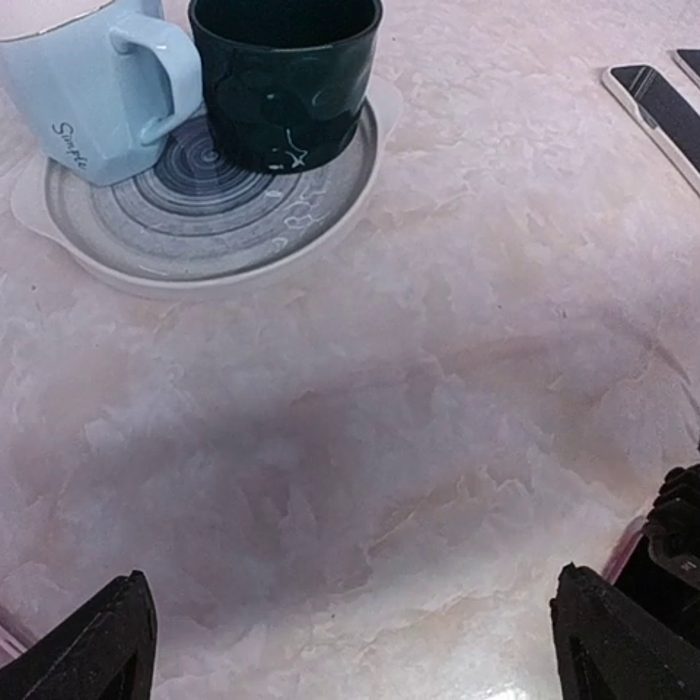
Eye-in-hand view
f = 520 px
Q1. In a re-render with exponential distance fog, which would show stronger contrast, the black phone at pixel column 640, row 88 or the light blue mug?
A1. The light blue mug.

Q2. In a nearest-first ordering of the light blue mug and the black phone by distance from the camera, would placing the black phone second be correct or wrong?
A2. Correct.

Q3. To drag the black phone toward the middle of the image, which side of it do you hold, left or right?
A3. Left.

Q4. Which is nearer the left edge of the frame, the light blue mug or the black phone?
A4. The light blue mug.

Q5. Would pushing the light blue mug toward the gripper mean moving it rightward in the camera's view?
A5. Yes.

